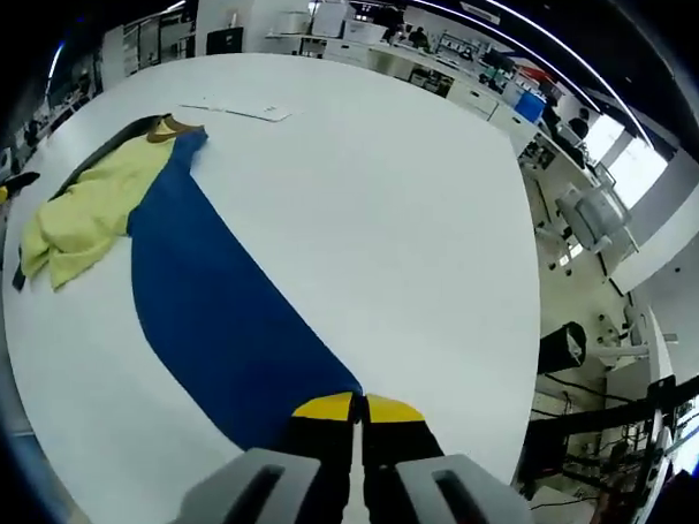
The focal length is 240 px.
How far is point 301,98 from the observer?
397 millimetres

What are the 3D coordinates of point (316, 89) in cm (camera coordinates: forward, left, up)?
(44.4, 7.7, 39.2)

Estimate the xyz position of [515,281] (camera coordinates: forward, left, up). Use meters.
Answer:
(0.244, -0.200, -0.020)

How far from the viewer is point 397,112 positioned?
0.44 m

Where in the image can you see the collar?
(164, 129)

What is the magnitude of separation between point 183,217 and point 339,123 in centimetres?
27.9

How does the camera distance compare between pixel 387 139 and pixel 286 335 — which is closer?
pixel 286 335

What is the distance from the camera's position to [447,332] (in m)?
0.19

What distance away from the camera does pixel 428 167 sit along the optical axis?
1.079ft

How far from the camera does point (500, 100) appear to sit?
137.3 cm

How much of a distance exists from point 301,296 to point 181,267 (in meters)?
0.11

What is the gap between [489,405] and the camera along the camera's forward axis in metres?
0.16

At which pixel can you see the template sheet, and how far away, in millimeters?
(244,106), 350 millimeters

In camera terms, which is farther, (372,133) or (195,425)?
(372,133)

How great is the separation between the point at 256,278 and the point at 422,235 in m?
0.17

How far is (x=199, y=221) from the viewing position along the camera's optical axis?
0.20 metres

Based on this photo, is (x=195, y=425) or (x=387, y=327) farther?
(x=387, y=327)

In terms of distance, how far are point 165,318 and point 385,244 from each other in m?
0.20

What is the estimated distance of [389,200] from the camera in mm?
265

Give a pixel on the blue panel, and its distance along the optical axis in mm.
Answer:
(204, 309), 158 mm
